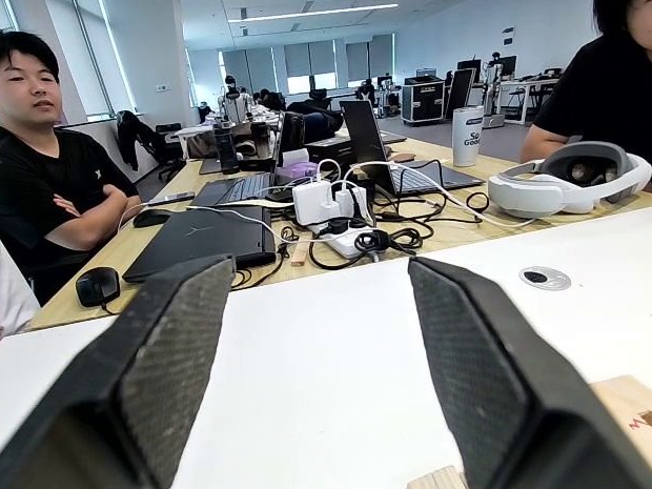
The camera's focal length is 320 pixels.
the spot at pixel (97, 227) depth from viewpoint ... 85.2 cm.
the spot at pixel (552, 207) depth from viewpoint ... 58.1 cm.
the spot at pixel (59, 446) depth from viewpoint ... 4.4 cm.
